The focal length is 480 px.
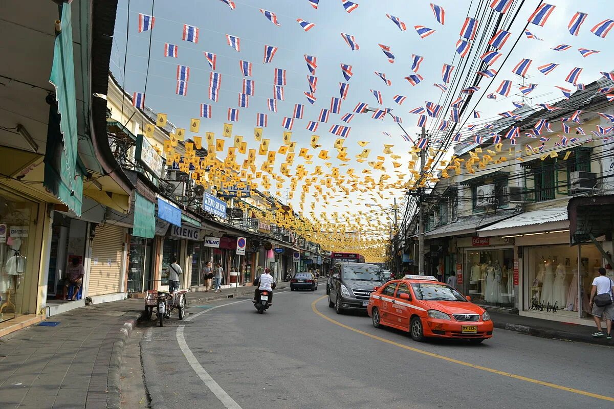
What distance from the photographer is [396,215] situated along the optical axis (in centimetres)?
4925

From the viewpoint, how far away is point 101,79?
647 centimetres

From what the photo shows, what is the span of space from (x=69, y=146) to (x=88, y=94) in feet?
4.17

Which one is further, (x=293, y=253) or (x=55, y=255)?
(x=293, y=253)

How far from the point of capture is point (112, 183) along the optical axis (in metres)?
12.5

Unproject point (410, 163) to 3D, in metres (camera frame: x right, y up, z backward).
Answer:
(4.14, 1.63, -19.45)

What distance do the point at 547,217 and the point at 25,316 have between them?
16827mm

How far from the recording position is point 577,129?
16562 mm

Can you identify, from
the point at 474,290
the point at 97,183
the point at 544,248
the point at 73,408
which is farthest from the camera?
the point at 474,290

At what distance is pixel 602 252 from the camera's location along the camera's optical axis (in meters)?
14.6

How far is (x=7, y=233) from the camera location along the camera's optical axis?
11.0m

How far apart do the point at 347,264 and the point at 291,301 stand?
556 cm

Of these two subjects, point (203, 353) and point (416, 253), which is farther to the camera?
point (416, 253)

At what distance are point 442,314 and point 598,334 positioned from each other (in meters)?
5.06

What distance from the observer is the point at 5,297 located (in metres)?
11.3

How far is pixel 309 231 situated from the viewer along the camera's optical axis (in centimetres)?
5550

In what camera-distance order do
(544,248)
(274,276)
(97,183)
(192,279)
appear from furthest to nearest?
(274,276), (192,279), (544,248), (97,183)

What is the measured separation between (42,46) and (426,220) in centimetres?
3420

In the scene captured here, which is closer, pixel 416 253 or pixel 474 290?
pixel 474 290

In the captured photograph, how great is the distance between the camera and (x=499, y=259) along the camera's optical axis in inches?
896

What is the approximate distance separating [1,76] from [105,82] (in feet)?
3.94

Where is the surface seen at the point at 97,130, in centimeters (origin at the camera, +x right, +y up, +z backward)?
(-368, 131, -852)

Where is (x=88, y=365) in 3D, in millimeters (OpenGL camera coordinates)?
(-3286, -2431, -7297)
